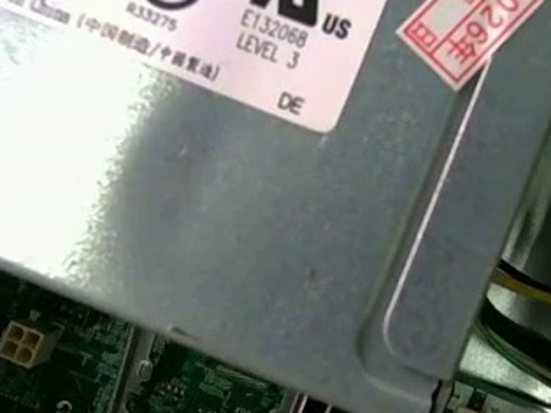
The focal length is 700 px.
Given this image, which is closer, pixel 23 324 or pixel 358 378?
pixel 358 378

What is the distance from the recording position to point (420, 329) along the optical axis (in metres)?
0.054

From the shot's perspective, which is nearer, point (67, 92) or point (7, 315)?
point (67, 92)

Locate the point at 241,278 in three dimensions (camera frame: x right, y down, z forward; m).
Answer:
(-0.003, 0.006, 0.055)

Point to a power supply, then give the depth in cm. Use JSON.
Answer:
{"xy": [227, 39], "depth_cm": 5.6}

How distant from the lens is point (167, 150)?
0.184 ft

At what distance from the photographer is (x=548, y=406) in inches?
7.56

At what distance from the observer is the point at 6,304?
20.2cm

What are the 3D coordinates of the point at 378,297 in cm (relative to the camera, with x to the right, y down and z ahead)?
(0.8, 0.7, 5.5)

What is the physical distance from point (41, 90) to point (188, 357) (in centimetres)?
14.9

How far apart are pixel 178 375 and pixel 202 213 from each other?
0.150 m

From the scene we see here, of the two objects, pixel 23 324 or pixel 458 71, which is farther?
pixel 23 324

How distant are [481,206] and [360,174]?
0.39 inches

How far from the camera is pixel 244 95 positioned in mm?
56

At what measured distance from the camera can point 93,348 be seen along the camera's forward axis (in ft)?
0.652

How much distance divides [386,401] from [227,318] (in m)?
0.014

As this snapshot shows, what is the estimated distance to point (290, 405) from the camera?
19.3cm

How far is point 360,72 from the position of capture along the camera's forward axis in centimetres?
5.5
